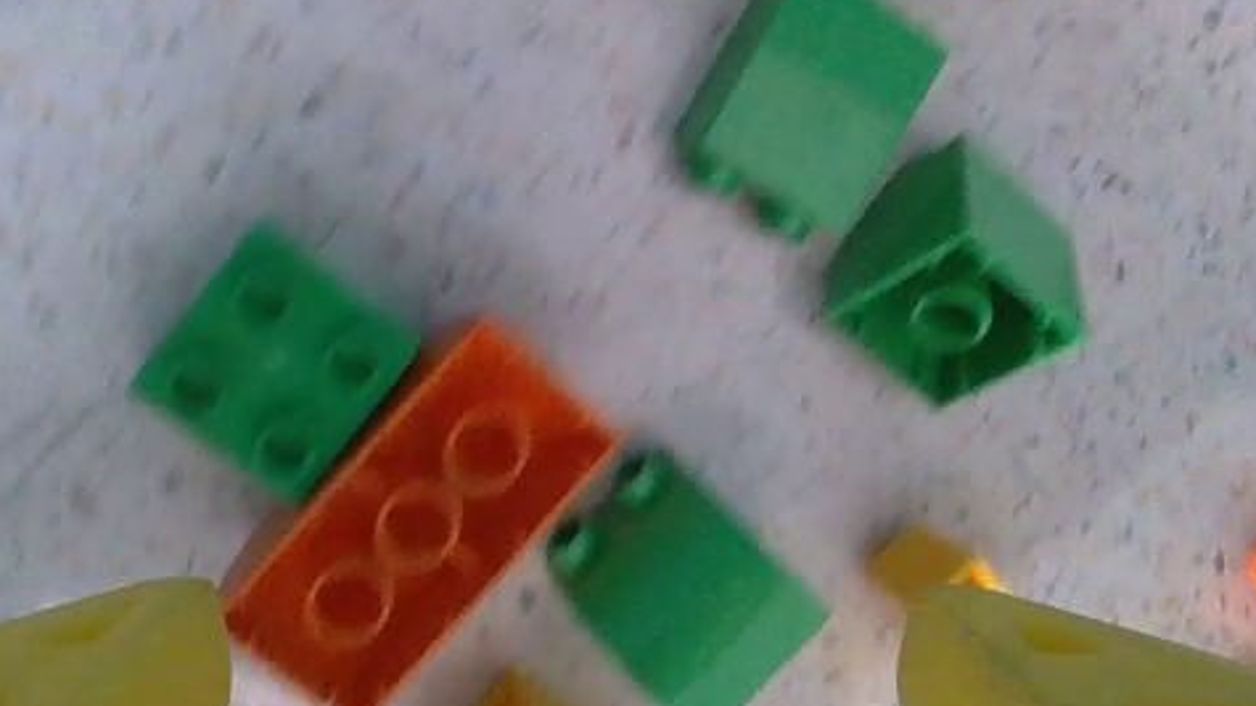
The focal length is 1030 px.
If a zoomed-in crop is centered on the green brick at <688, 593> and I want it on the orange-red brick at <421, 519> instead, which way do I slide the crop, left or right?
left
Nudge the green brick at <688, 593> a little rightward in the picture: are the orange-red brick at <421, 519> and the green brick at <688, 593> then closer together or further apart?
further apart
